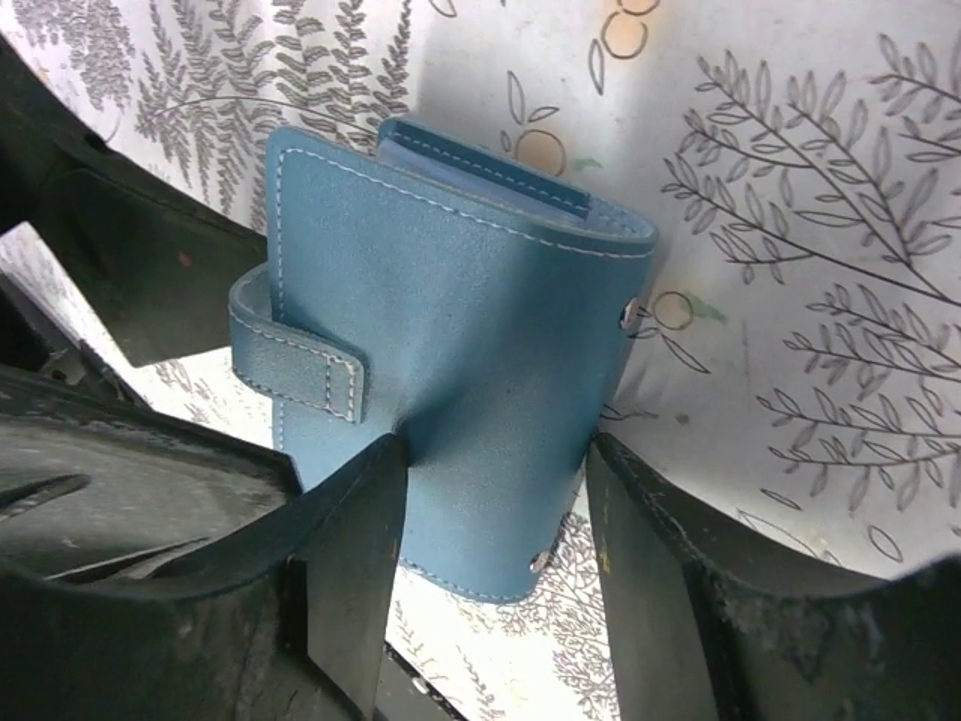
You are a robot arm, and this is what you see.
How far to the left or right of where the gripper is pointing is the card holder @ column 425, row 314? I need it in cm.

1.4 to the left

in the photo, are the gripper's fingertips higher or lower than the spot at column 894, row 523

higher

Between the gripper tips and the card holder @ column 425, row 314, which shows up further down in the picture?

the gripper tips

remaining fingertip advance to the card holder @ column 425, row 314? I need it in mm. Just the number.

7

